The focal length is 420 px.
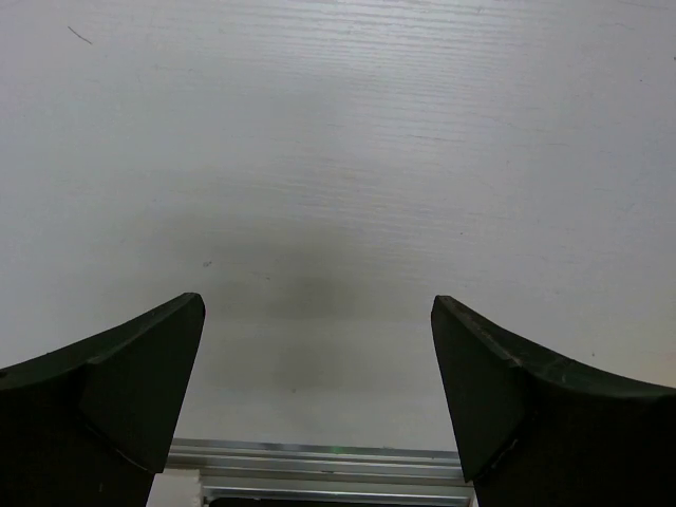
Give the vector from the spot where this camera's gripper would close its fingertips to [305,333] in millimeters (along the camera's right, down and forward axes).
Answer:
(-10, 33, 122)

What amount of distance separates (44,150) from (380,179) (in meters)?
0.191

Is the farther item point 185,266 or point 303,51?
point 185,266

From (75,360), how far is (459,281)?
223mm

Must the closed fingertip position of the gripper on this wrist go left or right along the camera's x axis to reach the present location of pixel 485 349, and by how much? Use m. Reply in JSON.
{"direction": "right", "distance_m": 0.042}

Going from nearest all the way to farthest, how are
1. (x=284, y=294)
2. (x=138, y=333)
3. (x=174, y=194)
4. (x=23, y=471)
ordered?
(x=23, y=471) → (x=138, y=333) → (x=174, y=194) → (x=284, y=294)

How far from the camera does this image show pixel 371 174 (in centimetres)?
24.0

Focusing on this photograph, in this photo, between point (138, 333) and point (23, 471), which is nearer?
point (23, 471)

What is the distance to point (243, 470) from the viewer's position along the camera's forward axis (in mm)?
303

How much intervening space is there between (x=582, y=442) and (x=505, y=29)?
0.736 feet

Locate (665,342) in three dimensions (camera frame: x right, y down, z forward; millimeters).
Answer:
(230, 58, 280)

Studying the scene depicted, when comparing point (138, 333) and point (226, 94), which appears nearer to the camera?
point (138, 333)

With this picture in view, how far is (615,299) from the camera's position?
269mm

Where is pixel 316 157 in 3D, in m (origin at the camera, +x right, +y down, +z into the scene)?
(-0.008, -0.057, 0.236)

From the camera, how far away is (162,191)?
240 mm

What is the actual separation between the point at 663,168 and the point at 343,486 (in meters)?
0.298

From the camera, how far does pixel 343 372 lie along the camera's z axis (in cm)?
28.1

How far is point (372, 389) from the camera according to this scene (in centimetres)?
28.6

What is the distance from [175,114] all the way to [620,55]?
0.246m

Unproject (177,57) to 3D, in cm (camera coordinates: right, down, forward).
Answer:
(-8.1, -10.6, 21.8)

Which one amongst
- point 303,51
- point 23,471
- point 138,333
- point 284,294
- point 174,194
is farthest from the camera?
point 284,294

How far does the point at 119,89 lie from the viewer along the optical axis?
0.728 ft

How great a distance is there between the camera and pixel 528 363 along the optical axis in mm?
84

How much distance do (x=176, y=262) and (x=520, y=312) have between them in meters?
0.221

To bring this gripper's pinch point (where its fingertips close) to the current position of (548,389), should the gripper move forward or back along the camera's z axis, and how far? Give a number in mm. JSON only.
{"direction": "back", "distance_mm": 80}

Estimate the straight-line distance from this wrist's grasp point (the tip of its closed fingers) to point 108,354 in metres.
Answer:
0.074

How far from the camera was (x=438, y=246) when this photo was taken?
0.837 ft
